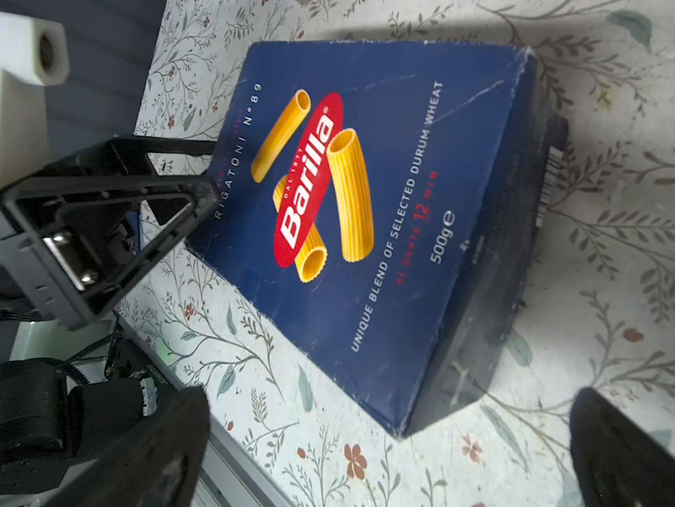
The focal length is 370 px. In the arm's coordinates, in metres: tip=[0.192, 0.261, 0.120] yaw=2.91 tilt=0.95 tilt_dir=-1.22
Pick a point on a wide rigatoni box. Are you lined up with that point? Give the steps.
Wide rigatoni box: pixel (387, 153)
Where the gripper would land if lowered straight down: (521, 362)
Offset right in the picture ≈ -0.025 m
Offset up in the picture ≈ 0.084 m
Picture right, in the arm's axes = (cos(yaw), sin(yaw)) = (cos(2.91), sin(2.91)) = (-0.973, 0.230)
Picture up, in the arm's axes = (-sin(yaw), cos(yaw)) = (-0.230, -0.973)
Move = offset right × picture right + offset up × picture up = -0.025 × (-0.973, 0.230) + 0.084 × (-0.230, -0.973) = (0.005, -0.087) m
New position = tip + move = (0.192, 0.261) + (0.005, -0.087) = (0.197, 0.174) m
Length of the move = √(0.005² + (-0.087)²) = 0.087 m
Lined up (within 0.02 m)? 0.087 ≥ 0.02, so no
